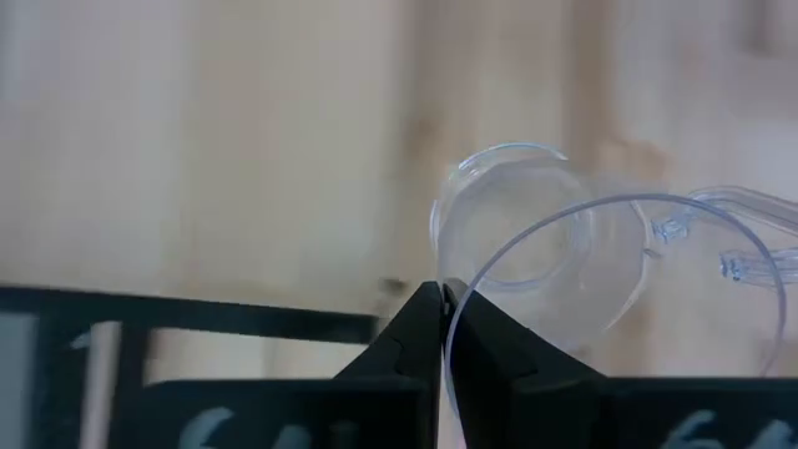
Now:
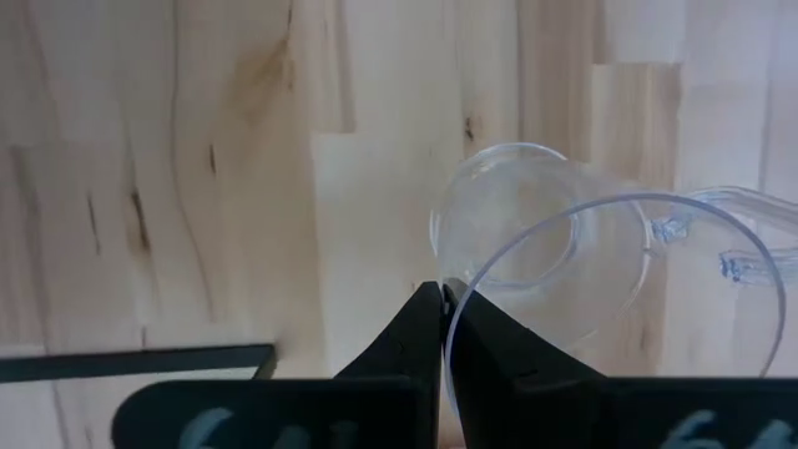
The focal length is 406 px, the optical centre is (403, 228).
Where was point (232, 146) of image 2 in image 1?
[406, 166]
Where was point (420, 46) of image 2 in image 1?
[512, 125]
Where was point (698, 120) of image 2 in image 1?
[674, 178]
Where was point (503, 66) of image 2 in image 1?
[557, 139]
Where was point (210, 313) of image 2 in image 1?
[377, 257]
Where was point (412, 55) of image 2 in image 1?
[507, 129]
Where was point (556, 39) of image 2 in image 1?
[588, 127]
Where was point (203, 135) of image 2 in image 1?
[392, 159]
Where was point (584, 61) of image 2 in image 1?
[604, 140]
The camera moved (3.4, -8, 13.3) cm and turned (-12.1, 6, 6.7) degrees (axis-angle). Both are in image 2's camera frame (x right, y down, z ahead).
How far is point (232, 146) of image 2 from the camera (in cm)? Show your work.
Match in image 1: (406, 166)
Lens distortion: small
With the camera's turn undone = (406, 166) rotated by (12.1, -6, -6.7) degrees = (349, 76)
Disparity in x = 349 - 232 = 117 px
Pixels from centre = 349 - 403 = -54 px
Depth = (focal length * move right - pixels from centre * move ahead) / disparity = (406 * 3.4 - (-54) * 13.3) / 117 = (1380.4 - (-718.2)) / 117 = 2098.6 / 117 = 17.9 cm
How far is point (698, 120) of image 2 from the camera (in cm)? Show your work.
Match in image 1: (674, 178)
Lens distortion: small
With the camera's turn undone = (674, 178) rotated by (12.1, -6, -6.7) degrees = (617, 64)
Disparity in x = 617 - 698 = -81 px
Pixels from centre = 617 - 403 = 214 px
Depth = (focal length * move right - pixels from centre * move ahead) / disparity = (406 * 3.4 - 214 * 13.3) / (-81) = (1380.4 - 2846.2) / (-81) = -1465.8 / (-81) = 18.1 cm
